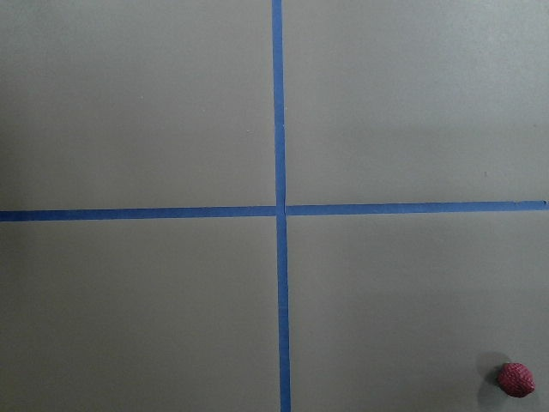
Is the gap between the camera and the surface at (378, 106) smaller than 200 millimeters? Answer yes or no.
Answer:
no
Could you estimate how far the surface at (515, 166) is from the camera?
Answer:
Somewhere near 398 millimeters.
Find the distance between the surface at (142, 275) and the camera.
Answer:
384 millimeters from the camera.
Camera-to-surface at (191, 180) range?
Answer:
Maybe 388 millimeters.
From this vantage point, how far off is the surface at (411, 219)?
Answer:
393 millimeters from the camera.
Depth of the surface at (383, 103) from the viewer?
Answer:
Approximately 397 millimeters.
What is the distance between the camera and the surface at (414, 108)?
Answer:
Estimated at 398 millimeters.
